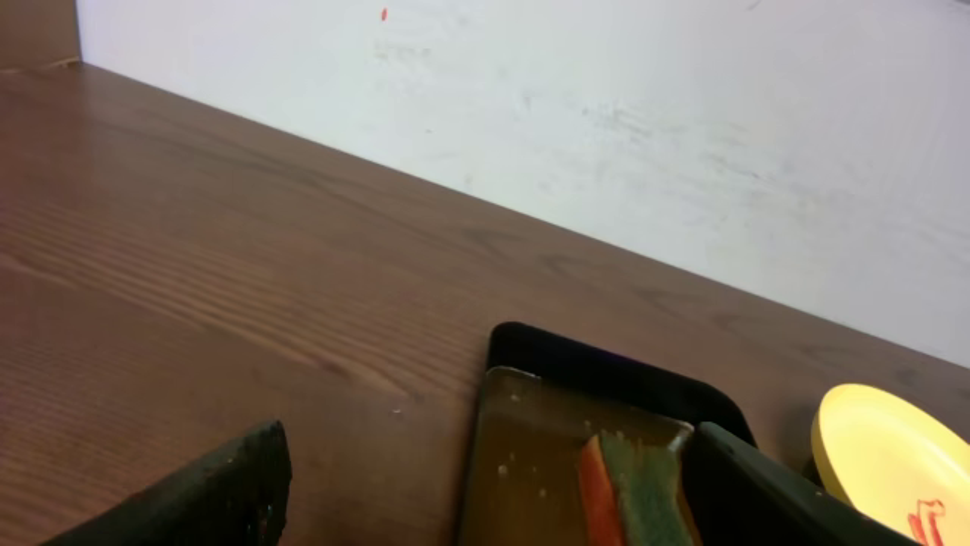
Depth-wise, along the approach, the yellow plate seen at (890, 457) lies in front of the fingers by 0.206 m.
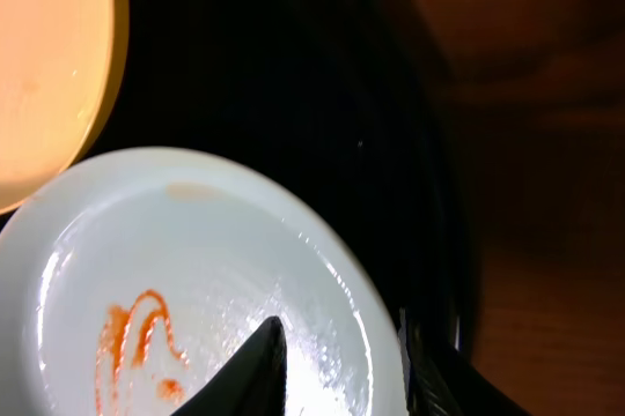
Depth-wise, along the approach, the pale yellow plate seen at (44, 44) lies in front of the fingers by 0.094 m.
